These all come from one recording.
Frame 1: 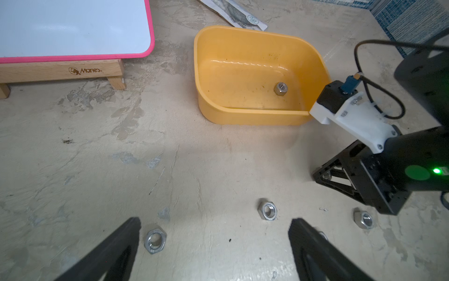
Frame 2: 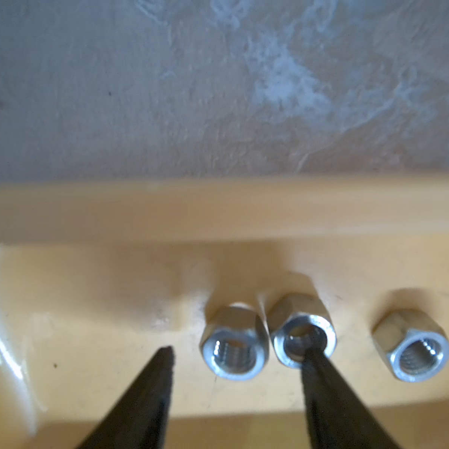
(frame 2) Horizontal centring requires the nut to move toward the left.
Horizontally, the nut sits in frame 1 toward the right.
